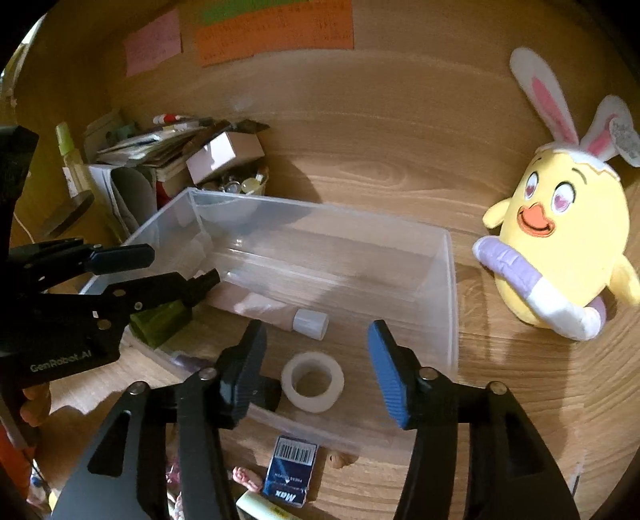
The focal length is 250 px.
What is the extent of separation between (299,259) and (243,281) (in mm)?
61

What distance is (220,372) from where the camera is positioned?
75 millimetres

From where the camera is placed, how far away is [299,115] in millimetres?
256

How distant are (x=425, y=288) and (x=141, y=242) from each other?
26.1 cm

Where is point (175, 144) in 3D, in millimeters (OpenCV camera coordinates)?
(-166, -145, 234)

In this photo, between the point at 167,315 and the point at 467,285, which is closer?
the point at 167,315

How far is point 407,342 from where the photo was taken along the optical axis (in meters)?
0.19

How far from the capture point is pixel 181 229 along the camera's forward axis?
231 millimetres

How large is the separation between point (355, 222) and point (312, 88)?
0.17 m

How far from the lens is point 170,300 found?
0.14 metres

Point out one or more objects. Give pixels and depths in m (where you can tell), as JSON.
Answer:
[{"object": "blue box", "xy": [291, 472], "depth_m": 0.115}, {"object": "tape roll", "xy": [313, 383], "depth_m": 0.168}, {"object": "clear bin", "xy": [447, 281]}]

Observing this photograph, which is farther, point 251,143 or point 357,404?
point 251,143

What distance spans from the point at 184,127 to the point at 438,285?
332 mm

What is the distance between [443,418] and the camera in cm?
5.4

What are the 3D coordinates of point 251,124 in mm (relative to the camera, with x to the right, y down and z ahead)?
(-77, -170, 255)

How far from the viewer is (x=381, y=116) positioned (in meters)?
0.23

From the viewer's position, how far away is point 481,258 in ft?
0.64
